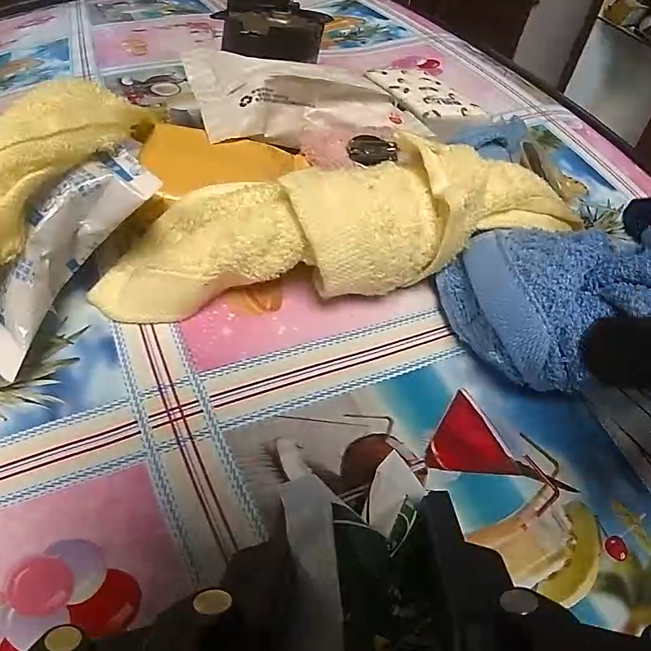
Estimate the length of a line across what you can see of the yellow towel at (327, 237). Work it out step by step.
Real span ≈ 4.4 cm
Opposite edges: (309, 169), (343, 294)
Apparent span = sqrt((343 - 309)^2 + (294 - 169)^2) = 130 px
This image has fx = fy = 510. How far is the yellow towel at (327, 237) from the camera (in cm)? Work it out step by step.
Depth = focal length * real span / apparent span = 510 * 4.4 / 130 = 17.3 cm
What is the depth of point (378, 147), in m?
0.214
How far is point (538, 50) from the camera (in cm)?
137.7
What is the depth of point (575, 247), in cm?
15.1
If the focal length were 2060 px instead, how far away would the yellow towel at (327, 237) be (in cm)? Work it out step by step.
Depth = focal length * real span / apparent span = 2060 * 4.4 / 130 = 69.7 cm
